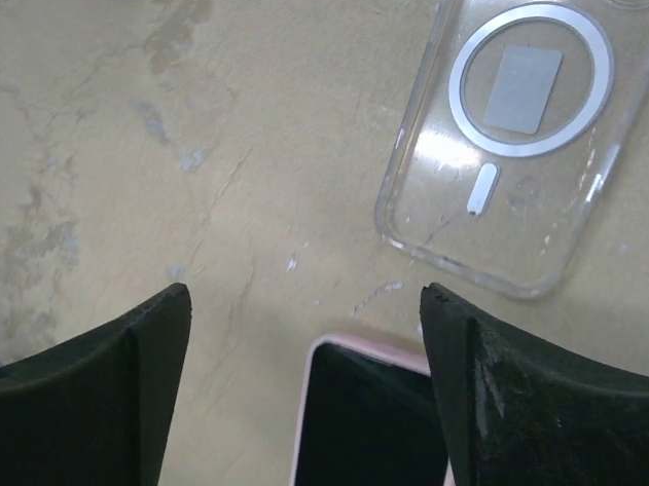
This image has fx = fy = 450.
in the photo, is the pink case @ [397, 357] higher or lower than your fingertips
lower
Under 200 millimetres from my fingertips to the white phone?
yes
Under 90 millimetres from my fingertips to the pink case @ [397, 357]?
yes
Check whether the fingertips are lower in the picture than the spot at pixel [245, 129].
yes
